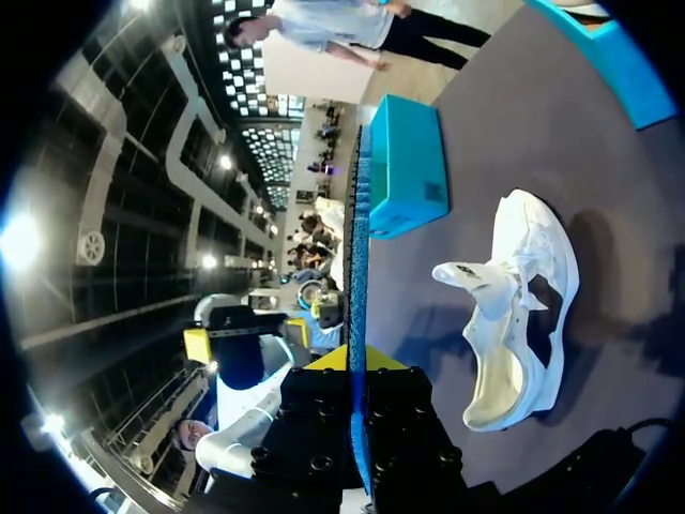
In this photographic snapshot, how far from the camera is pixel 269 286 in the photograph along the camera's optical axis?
282.70 inches

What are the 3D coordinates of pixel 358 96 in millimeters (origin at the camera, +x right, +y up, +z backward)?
(12, 4227, -4599)

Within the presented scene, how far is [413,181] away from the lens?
0.422m

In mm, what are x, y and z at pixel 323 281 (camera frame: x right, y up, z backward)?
(-536, -283, -3551)

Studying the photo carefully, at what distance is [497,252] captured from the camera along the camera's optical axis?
0.781 feet

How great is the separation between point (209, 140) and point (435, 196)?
7.557 metres

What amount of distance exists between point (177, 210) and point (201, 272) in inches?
83.23

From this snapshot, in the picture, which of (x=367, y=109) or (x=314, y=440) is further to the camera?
(x=367, y=109)

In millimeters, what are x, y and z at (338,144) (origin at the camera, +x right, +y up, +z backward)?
(-573, 3639, -6189)

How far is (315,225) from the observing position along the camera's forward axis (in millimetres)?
2257

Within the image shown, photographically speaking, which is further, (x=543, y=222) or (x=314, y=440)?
(x=543, y=222)

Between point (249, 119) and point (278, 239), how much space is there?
4402mm

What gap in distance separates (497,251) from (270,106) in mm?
7610

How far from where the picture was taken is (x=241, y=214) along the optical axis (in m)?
7.301

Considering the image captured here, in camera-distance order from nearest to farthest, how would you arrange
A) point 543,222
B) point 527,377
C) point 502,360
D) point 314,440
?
point 314,440 → point 527,377 → point 543,222 → point 502,360

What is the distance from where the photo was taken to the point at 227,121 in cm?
552.2

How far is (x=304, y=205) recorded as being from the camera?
6.985 meters

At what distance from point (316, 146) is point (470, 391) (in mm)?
7489

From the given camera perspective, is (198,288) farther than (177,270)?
Yes

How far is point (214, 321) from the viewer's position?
226mm

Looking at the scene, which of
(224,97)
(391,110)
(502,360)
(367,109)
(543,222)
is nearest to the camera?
(543,222)

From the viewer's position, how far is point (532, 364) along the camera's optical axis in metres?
0.152

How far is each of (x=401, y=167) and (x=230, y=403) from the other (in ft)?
6.862
